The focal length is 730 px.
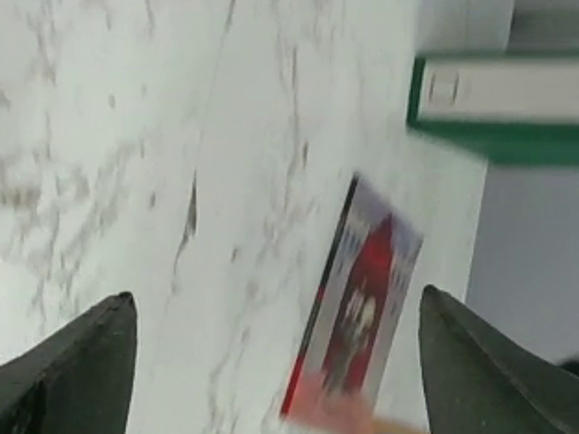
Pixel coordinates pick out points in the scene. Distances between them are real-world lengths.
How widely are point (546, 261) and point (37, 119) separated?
0.69 m

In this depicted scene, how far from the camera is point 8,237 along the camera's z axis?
1.036 ft

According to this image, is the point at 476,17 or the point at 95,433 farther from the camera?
the point at 476,17

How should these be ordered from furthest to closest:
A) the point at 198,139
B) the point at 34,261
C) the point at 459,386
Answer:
the point at 198,139
the point at 34,261
the point at 459,386

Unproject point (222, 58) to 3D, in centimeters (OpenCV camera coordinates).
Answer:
(-3.9, -9.4, 42.7)

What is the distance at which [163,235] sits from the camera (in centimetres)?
40.0

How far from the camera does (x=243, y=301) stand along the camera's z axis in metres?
0.47

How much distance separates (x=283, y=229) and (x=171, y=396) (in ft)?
0.47

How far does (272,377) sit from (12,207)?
252 millimetres

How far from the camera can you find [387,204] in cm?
63.7

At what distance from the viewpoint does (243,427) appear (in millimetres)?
484

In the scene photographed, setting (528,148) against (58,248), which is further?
(528,148)

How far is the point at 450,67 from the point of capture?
0.64 m

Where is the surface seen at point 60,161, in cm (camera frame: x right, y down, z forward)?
(-10.6, -2.6, 33.5)

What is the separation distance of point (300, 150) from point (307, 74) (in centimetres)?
5.3

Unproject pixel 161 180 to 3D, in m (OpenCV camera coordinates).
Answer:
(-0.069, -0.020, 0.394)

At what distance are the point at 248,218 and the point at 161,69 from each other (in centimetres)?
12.1

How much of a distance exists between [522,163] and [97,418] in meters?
0.76

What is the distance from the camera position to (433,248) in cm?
74.5

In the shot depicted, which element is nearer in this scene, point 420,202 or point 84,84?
point 84,84

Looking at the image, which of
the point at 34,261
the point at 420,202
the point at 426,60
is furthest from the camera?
the point at 420,202

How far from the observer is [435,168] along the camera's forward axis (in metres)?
0.73

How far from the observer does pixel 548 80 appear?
590mm
